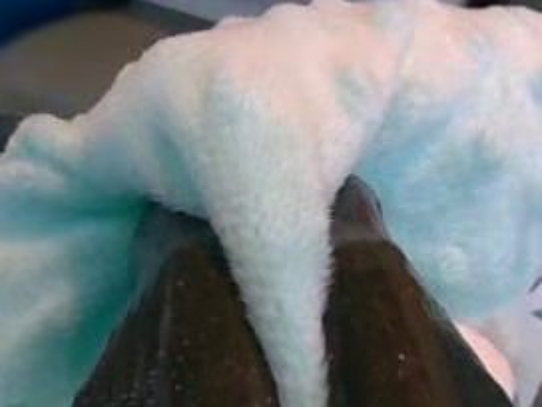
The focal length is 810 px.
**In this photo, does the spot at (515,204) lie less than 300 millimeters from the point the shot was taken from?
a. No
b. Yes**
b

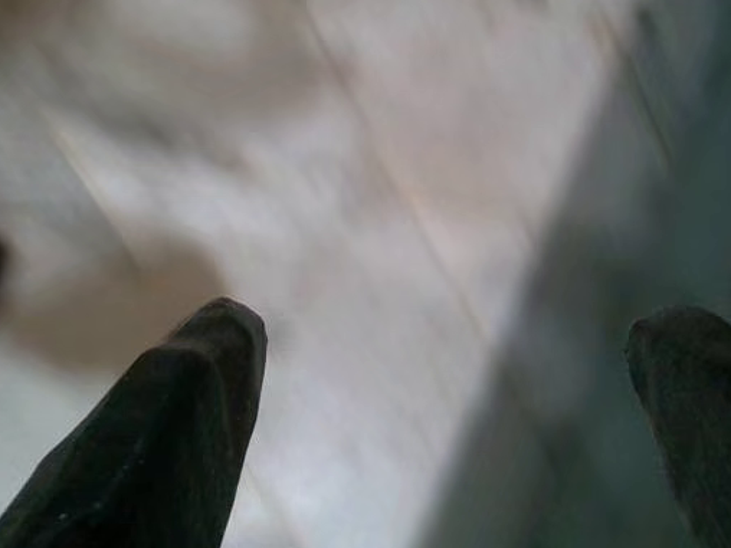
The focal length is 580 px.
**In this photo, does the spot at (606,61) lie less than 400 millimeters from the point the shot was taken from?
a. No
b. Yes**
a

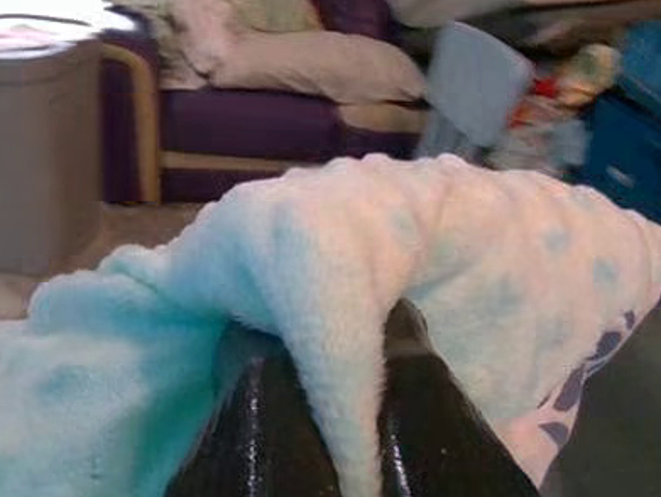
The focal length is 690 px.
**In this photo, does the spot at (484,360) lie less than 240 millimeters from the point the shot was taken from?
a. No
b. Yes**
b

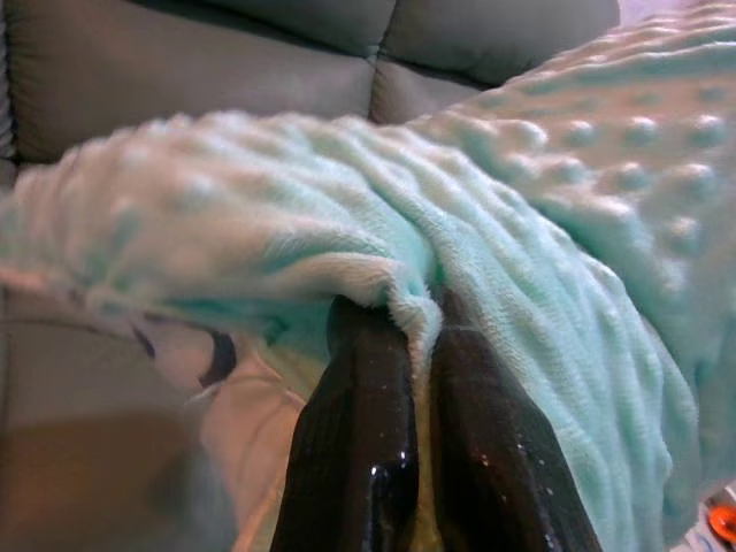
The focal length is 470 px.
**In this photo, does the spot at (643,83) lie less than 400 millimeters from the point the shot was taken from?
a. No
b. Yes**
b

